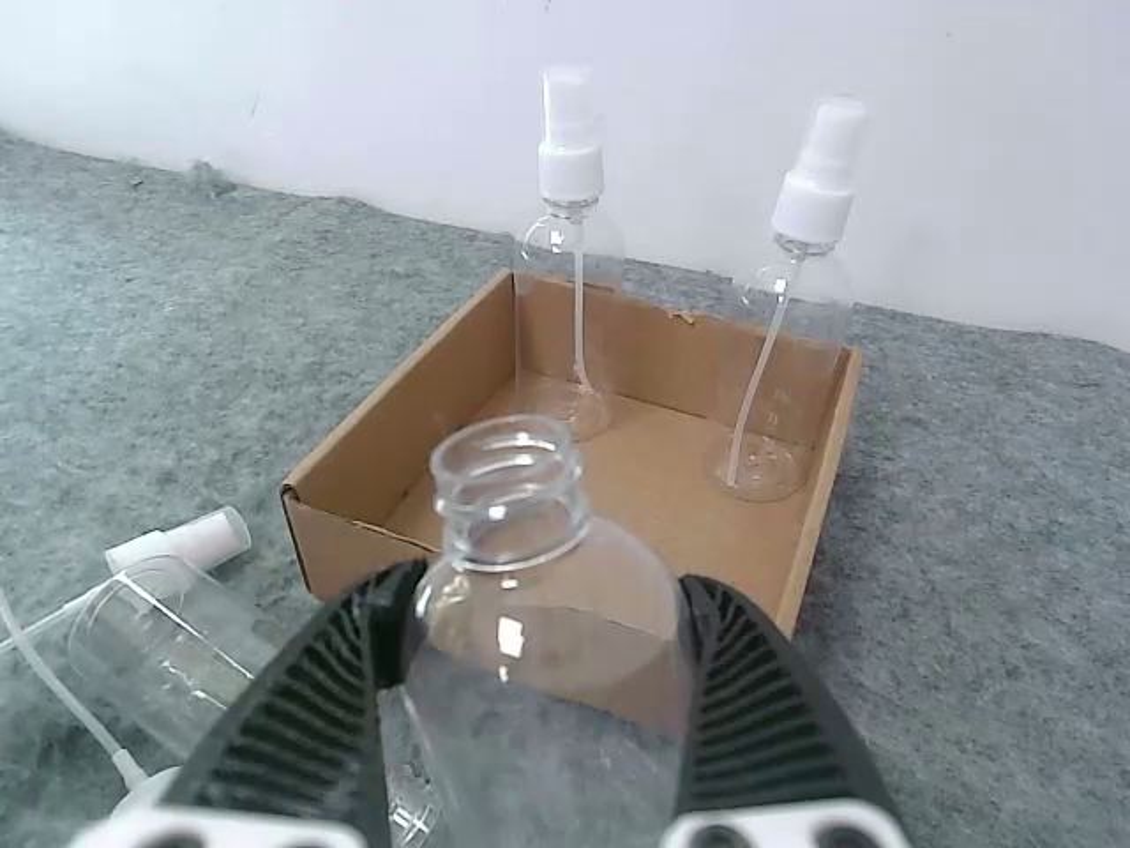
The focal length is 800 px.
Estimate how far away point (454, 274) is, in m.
0.431
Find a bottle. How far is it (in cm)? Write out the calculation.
Position in the image: (790, 304)
Edge pixels: (732, 289), (850, 306)
Span in the image = √((850 − 732)² + (306 − 289)²) = 119 px
Real span ≈ 4.0 cm
Depth = focal length × real span ÷ span in the image = 800 × 4.0 ÷ 119 = 26.9 cm
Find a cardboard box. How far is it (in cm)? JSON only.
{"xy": [359, 495], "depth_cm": 27.1}
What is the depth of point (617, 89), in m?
0.404
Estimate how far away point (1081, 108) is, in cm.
34.4
